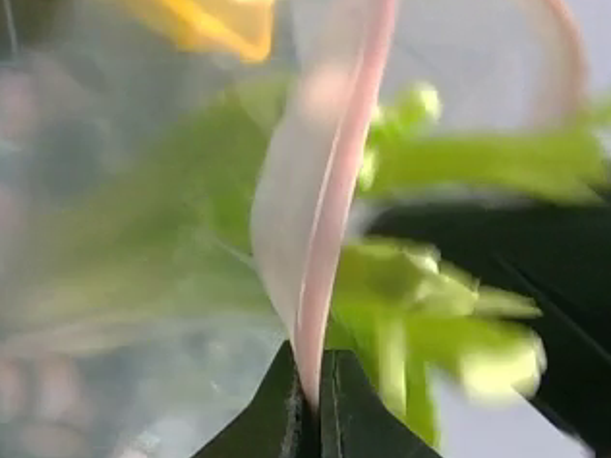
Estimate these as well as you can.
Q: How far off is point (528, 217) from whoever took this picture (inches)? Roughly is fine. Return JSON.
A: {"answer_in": 8}
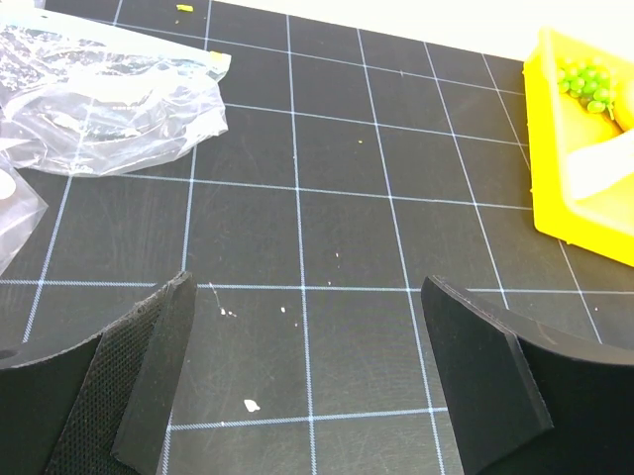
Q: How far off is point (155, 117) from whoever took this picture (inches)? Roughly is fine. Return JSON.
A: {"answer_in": 15}
